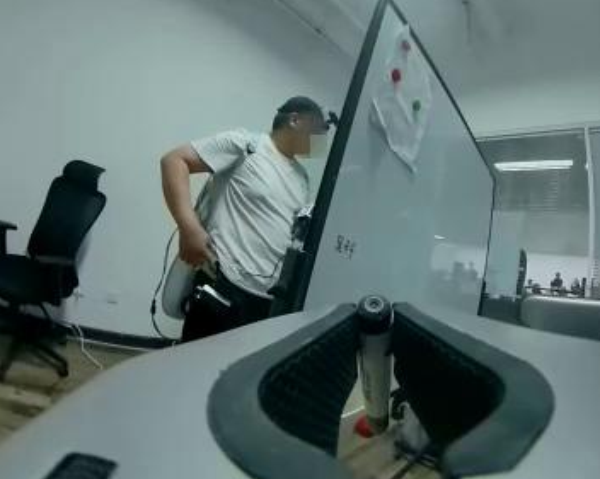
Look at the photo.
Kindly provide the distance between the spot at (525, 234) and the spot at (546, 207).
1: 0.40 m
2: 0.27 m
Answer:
2
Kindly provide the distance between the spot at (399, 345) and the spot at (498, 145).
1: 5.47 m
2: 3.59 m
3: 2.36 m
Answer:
3
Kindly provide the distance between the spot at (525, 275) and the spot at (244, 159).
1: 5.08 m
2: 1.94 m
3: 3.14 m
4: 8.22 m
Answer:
2
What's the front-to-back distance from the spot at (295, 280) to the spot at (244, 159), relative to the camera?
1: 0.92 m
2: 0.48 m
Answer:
2
